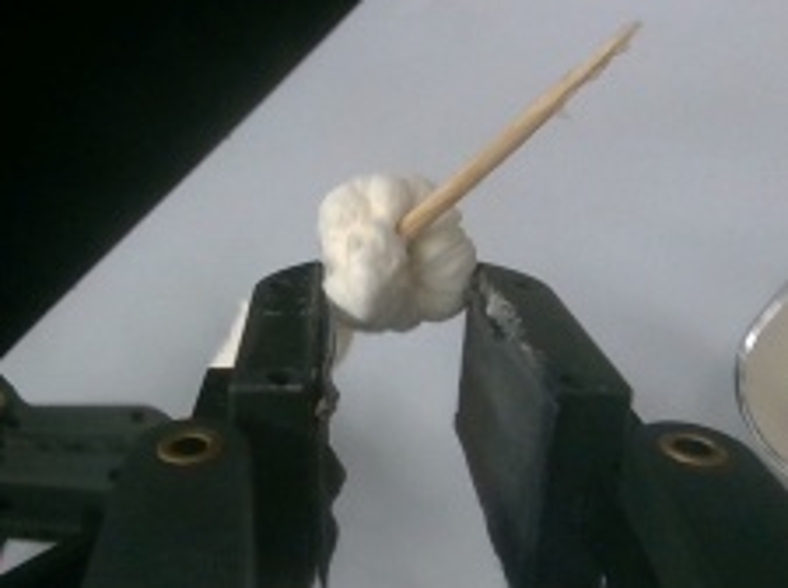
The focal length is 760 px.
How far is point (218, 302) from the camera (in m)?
0.35
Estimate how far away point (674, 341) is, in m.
0.21
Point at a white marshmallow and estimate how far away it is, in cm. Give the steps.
Position in the image: (390, 274)
Endpoints: (323, 260), (469, 242)
Size in the image = sqrt((469 - 323)^2 + (260 - 242)^2) = 147 px
True size: about 2.0 cm
Distance from the camera = focal length * true size / size in the image = 760 * 2.0 / 147 = 10.3 cm
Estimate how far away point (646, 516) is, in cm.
6.5
